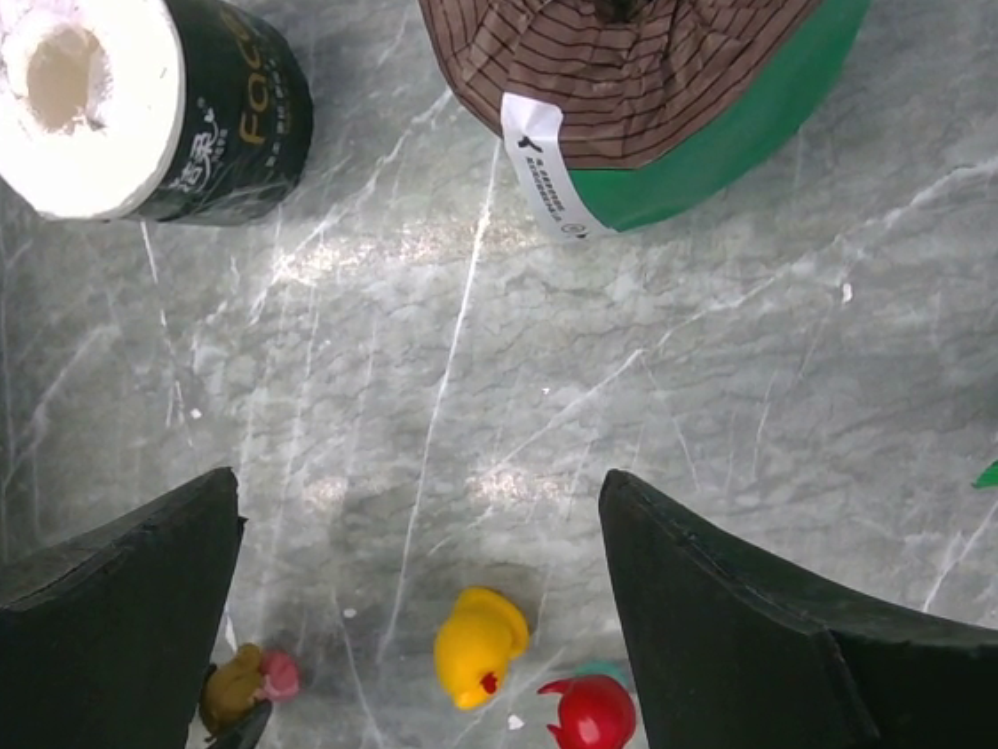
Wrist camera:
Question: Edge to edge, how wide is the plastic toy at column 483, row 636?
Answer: 35 mm

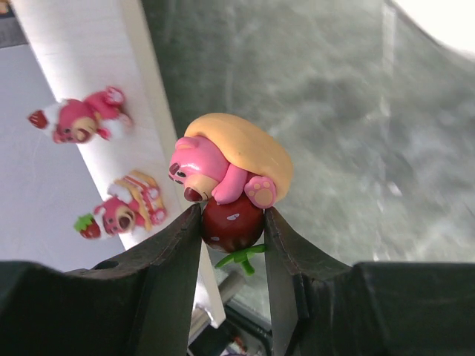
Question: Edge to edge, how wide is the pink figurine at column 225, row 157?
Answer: 59 mm

